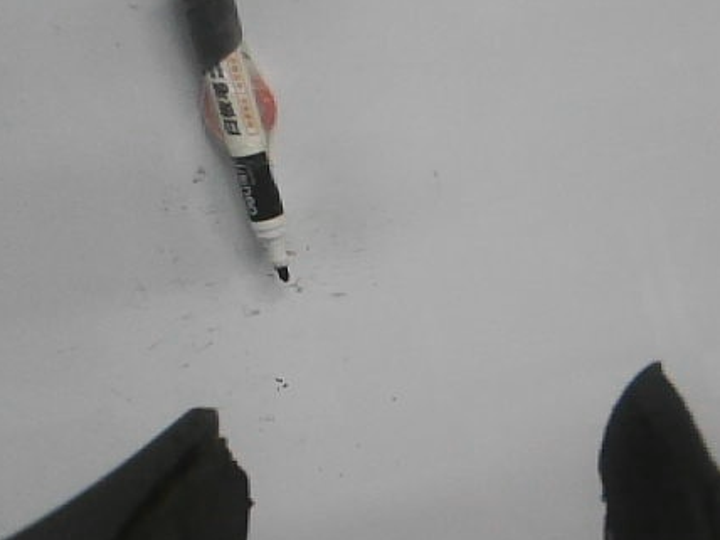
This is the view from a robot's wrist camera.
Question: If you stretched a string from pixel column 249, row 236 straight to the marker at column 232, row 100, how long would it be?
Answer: about 2.7 inches

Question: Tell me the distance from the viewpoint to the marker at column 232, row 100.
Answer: about 12.6 inches

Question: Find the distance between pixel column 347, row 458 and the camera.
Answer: about 16.2 inches

